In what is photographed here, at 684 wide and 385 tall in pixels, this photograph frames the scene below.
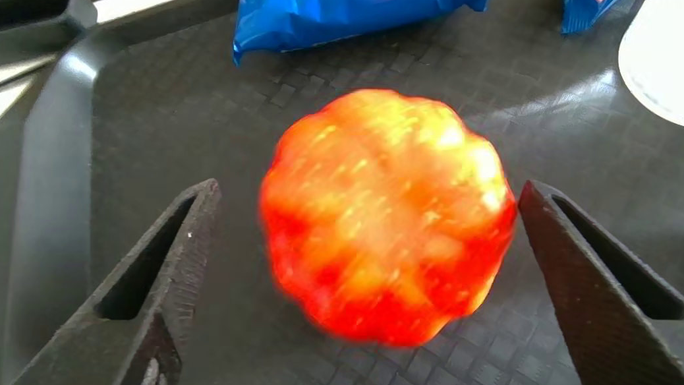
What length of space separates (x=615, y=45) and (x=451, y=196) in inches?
7.45

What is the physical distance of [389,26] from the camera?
25.9cm

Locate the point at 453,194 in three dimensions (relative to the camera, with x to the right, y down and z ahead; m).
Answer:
(0.030, 0.001, 0.115)

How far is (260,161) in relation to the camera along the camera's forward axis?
24.8 cm

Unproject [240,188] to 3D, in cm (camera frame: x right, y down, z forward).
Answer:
(-5.8, -0.2, 24.1)

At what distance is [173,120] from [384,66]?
13.8cm

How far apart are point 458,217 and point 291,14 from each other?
0.176 m

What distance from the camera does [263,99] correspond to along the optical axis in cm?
26.9

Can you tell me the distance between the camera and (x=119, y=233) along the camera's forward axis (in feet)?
0.789

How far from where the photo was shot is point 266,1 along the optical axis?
0.241m

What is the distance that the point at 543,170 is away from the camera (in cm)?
21.2

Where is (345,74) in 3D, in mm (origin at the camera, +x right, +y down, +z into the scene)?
(2, -73, 265)

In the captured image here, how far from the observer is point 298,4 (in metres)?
0.240

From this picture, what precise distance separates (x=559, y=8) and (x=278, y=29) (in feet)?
0.546

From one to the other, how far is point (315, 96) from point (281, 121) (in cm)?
2.6

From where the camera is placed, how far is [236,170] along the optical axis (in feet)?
0.813

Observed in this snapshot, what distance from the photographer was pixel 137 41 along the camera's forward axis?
1.029ft
